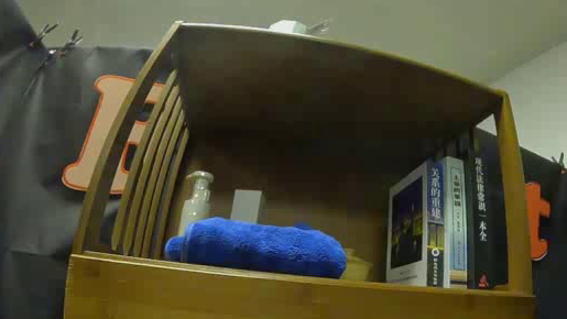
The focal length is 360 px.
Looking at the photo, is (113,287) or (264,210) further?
(264,210)

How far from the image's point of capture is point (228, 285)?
29.5 centimetres

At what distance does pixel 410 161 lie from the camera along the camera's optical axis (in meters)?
0.785

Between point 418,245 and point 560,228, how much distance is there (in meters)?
0.670

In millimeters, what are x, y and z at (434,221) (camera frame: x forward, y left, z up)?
(496, -230, -102)

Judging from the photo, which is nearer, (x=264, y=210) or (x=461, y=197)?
(x=461, y=197)

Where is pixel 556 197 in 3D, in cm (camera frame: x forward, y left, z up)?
(84.5, -82.5, -7.7)

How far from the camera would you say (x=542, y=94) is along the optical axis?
134.8 centimetres

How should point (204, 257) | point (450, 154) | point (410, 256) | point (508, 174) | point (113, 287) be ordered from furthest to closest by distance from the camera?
point (450, 154), point (410, 256), point (508, 174), point (204, 257), point (113, 287)

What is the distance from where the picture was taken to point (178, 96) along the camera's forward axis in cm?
67.8

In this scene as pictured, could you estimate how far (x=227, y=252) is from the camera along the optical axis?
0.343 m

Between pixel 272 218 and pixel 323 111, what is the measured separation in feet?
0.865

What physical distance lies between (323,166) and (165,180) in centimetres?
34.0

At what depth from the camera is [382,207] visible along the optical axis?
0.747m

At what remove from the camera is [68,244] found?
0.601 meters

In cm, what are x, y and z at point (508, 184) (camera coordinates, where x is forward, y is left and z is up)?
(43.6, -32.0, -2.4)

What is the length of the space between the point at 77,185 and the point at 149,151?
26.9cm

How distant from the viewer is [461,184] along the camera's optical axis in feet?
1.724

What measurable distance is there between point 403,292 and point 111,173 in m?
0.358

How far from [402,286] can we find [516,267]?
183mm

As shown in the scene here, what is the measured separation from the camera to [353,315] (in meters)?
0.288

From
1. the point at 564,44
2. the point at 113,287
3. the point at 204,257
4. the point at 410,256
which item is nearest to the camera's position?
the point at 113,287

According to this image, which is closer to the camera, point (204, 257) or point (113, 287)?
point (113, 287)
